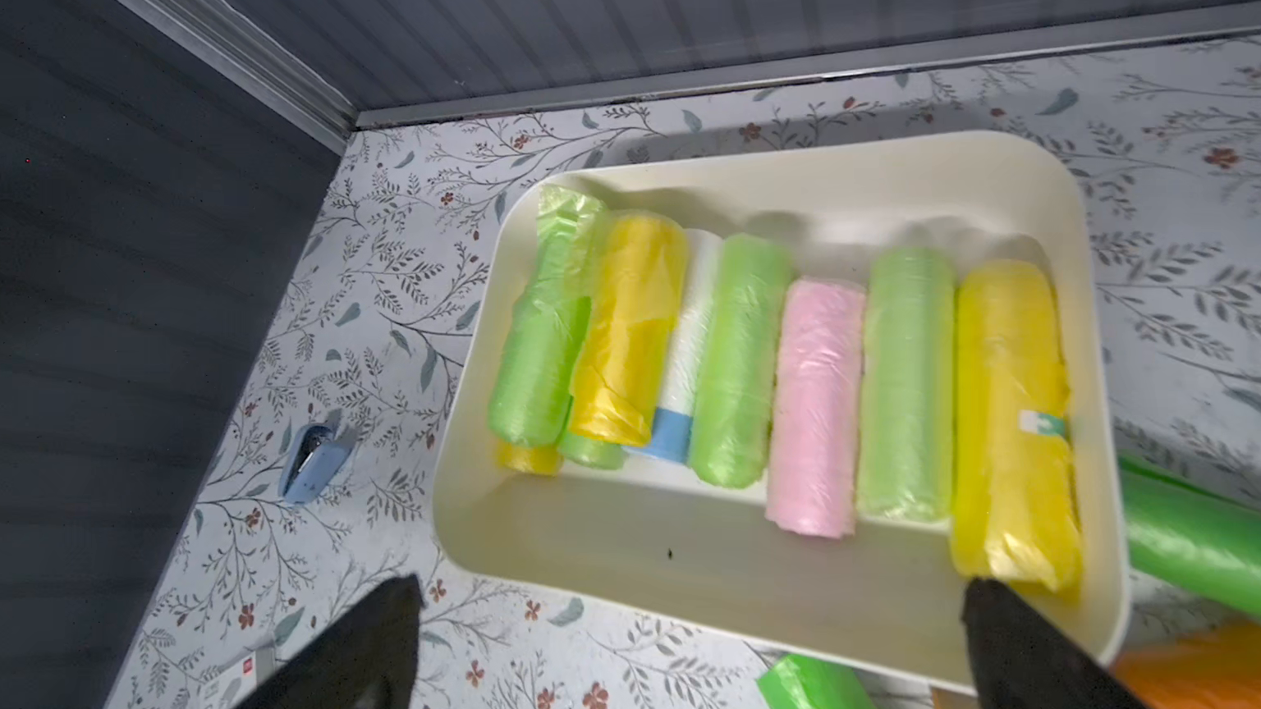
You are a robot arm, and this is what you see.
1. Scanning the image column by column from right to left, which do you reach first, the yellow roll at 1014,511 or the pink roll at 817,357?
the yellow roll
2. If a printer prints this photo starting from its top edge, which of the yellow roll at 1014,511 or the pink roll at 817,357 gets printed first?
the pink roll
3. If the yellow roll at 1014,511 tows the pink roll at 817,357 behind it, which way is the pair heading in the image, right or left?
right
